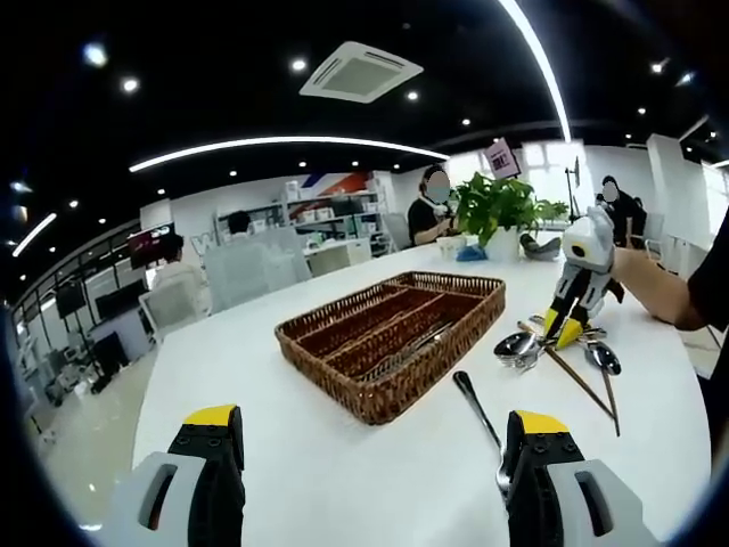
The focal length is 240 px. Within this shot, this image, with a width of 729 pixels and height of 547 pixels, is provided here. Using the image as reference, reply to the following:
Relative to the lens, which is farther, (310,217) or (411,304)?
(310,217)

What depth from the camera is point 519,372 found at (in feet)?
0.781

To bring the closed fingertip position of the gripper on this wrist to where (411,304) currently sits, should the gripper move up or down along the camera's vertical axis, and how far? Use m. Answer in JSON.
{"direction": "up", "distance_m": 0.035}

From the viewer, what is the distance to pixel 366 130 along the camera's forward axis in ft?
11.666

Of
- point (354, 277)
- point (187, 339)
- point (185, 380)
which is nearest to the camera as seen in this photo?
point (185, 380)

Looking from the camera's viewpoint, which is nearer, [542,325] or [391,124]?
[542,325]

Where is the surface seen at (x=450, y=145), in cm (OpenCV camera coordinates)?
(157.1, -328.5, 430.6)

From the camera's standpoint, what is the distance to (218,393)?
282mm

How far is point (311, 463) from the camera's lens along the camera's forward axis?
173 mm

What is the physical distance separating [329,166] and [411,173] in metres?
2.150

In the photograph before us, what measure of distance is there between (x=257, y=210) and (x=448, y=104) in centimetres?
418.7

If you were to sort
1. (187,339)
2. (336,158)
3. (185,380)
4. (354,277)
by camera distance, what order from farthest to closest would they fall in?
(336,158), (354,277), (187,339), (185,380)

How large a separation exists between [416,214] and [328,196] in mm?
4131

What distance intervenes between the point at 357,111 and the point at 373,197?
2.883 m

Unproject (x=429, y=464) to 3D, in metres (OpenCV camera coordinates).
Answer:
(0.042, 0.136, 0.158)

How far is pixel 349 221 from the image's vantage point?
3.989 metres

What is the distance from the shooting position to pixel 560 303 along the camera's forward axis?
270 millimetres

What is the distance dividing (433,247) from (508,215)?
63.9cm

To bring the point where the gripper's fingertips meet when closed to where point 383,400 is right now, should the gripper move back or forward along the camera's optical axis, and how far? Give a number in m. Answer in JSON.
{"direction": "forward", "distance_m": 0.082}

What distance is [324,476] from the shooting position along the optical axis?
157mm

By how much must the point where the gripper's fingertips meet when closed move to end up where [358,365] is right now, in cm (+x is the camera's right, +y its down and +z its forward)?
(-2.2, 3.4, 16.4)

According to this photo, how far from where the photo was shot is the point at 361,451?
7.17 inches

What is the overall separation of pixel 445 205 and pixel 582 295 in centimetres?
148.2

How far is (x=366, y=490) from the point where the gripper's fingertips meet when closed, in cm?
10.1

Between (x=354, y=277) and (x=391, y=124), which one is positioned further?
(x=391, y=124)

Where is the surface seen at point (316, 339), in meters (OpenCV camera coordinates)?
(-0.090, 0.061, 0.338)

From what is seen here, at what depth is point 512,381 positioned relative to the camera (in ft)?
0.748
